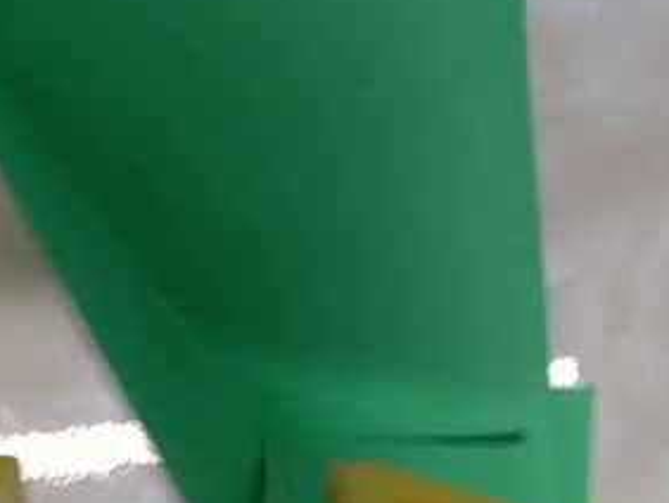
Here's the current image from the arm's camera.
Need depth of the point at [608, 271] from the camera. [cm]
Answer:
From the viewpoint of this photo, the point at [608, 271] is 14.9 cm away.
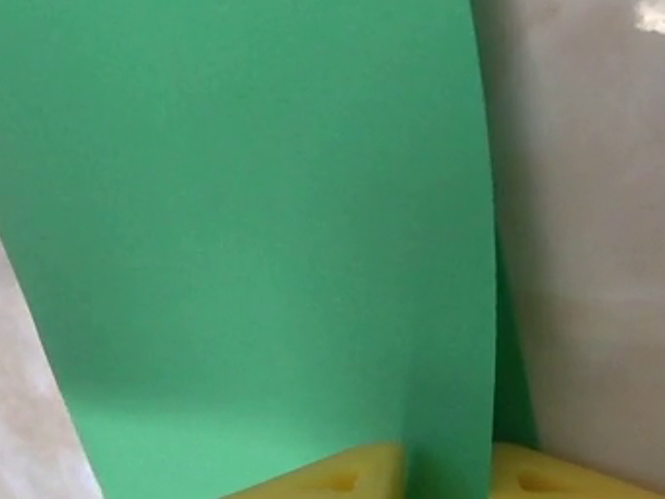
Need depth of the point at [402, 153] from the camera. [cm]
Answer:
From the viewpoint of this photo, the point at [402, 153] is 8.8 cm away.
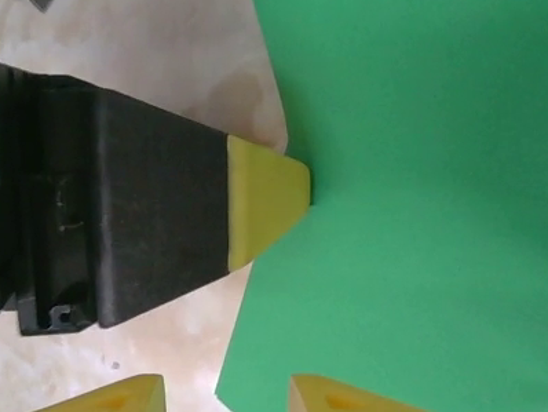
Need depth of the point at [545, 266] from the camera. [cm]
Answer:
From the viewpoint of this photo, the point at [545, 266] is 13.0 cm away.
